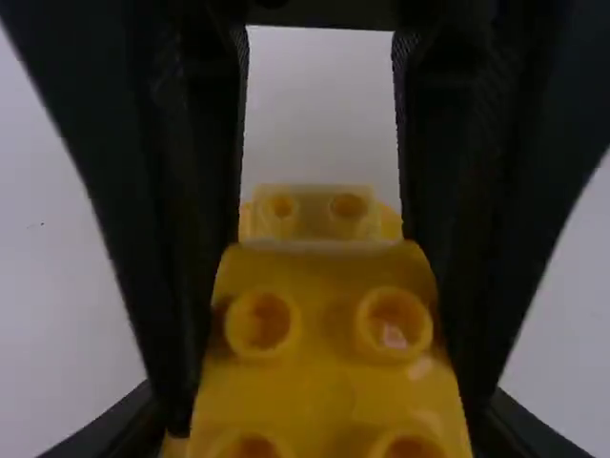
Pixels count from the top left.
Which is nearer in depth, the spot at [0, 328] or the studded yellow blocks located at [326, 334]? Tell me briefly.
It's the studded yellow blocks located at [326, 334].
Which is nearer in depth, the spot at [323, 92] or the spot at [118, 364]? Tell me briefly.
It's the spot at [118, 364].
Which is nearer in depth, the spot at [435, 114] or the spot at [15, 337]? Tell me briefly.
It's the spot at [435, 114].
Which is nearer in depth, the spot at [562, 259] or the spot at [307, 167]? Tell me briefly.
It's the spot at [562, 259].
